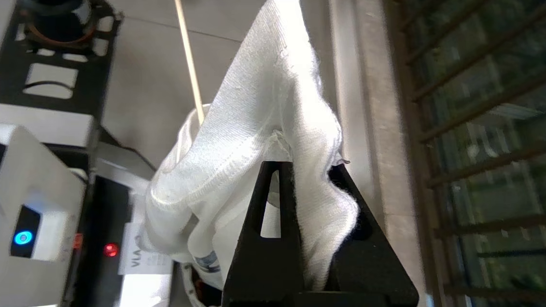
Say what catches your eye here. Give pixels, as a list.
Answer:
- garment (262,100)

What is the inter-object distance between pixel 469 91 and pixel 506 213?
297mm

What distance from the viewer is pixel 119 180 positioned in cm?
64.7

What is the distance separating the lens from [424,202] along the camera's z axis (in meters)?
0.808

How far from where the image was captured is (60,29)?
45.4 cm

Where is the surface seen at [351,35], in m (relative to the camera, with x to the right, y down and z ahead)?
(0.291, -0.435, 1.152)

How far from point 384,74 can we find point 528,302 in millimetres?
689

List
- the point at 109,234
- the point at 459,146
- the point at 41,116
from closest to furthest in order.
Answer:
the point at 41,116 → the point at 109,234 → the point at 459,146

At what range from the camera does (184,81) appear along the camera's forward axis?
1.093 meters

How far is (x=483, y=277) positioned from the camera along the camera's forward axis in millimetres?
690

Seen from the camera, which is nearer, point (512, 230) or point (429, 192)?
point (512, 230)

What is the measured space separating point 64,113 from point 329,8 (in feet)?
3.971

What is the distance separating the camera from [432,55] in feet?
2.889

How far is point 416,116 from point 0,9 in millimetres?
1347

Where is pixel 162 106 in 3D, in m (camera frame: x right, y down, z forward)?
(-0.365, -0.156, 1.030)

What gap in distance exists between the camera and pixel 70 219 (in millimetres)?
405

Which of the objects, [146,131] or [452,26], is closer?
[452,26]

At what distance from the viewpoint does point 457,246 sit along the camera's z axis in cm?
76.0
